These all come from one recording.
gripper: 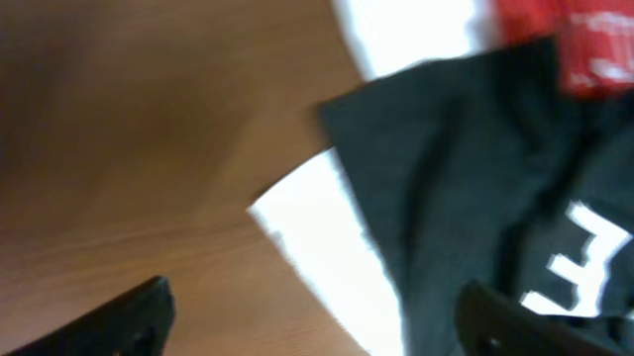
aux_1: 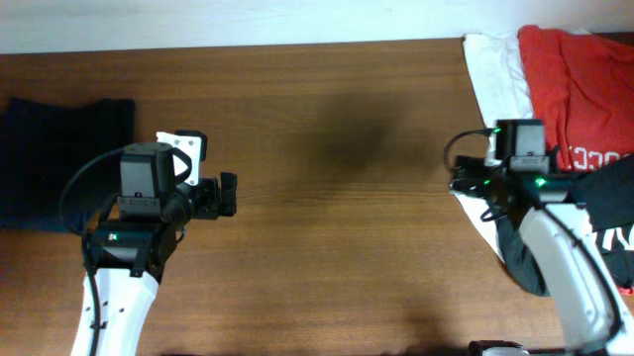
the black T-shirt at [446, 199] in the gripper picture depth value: 242 millimeters
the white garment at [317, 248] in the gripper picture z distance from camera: 235 millimeters
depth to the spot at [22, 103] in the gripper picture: 234 millimeters
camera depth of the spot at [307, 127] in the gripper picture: 243 millimeters
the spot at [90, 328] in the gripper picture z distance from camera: 62 millimeters
